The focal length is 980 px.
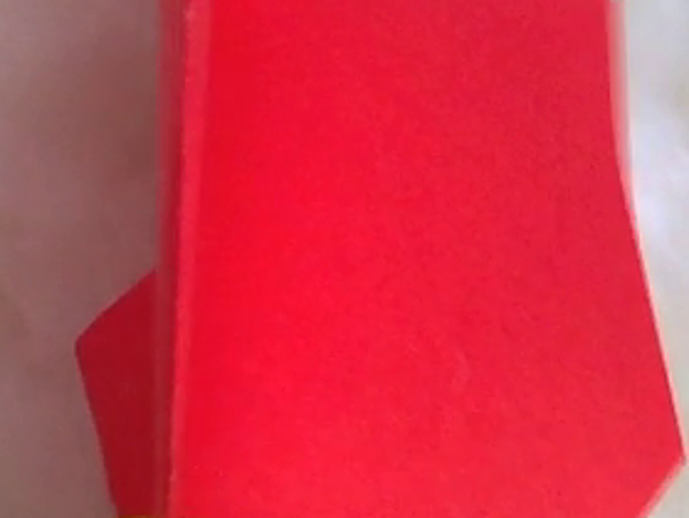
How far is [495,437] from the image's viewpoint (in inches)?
6.46

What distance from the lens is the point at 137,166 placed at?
148 mm

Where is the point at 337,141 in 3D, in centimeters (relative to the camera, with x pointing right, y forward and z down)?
(-0.2, 16.3, -1.9)

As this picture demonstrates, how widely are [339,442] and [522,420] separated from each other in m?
0.035

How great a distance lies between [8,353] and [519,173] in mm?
97

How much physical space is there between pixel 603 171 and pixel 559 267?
24mm

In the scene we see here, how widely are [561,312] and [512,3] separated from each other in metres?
0.060

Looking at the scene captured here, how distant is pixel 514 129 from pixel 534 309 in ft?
0.109

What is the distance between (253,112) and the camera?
0.515ft

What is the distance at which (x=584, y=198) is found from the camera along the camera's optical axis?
0.188m

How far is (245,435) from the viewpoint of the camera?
0.142 m

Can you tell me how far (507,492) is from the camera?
0.163 metres

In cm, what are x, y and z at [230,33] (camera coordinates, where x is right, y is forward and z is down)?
(-1.9, 15.8, -3.7)

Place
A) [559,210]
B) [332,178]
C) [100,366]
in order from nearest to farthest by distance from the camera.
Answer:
[100,366], [332,178], [559,210]

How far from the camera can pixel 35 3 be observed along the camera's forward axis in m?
0.147

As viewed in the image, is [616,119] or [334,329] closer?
[334,329]

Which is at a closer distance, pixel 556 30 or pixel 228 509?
pixel 228 509

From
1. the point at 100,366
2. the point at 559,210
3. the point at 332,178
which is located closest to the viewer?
the point at 100,366

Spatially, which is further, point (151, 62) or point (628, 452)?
point (628, 452)

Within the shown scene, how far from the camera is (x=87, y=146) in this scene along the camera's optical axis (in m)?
0.145

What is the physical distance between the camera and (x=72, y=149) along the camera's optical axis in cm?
14.4

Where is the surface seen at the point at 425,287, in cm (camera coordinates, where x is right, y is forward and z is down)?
(1.3, 16.5, 0.5)

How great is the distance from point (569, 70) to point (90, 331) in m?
0.108
